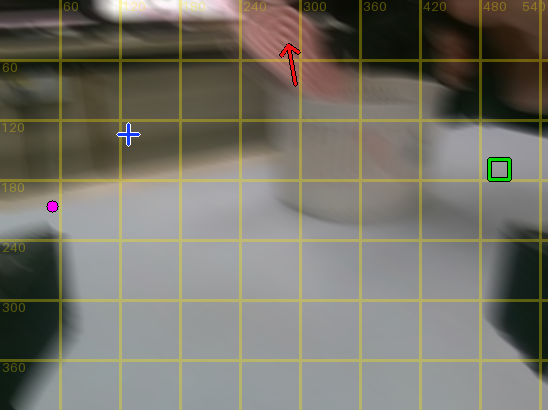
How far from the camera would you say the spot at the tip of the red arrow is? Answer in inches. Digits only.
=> 14.6
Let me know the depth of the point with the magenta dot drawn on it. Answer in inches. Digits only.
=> 15.6
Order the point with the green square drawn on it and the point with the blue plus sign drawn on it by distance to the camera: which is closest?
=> point with the green square drawn on it
